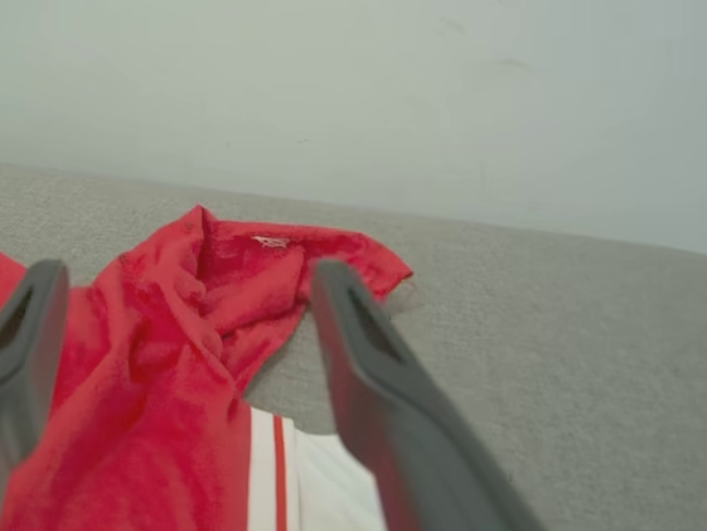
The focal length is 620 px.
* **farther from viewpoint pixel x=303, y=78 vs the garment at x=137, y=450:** pixel x=303, y=78
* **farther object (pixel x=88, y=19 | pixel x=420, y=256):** pixel x=88, y=19
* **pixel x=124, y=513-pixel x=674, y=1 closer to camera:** pixel x=124, y=513
